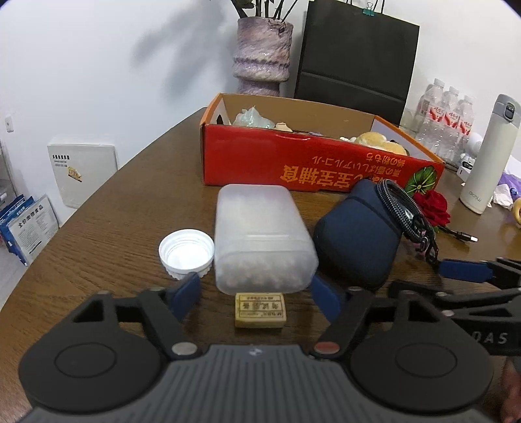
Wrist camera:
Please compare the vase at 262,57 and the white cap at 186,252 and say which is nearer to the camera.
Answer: white cap
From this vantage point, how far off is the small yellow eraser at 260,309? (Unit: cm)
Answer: 14.1
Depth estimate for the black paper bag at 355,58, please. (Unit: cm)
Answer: 41.0
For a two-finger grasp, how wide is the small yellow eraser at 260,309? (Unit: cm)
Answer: 3.2
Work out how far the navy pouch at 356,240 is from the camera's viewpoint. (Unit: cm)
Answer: 17.3
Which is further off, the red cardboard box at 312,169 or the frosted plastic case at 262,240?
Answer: red cardboard box
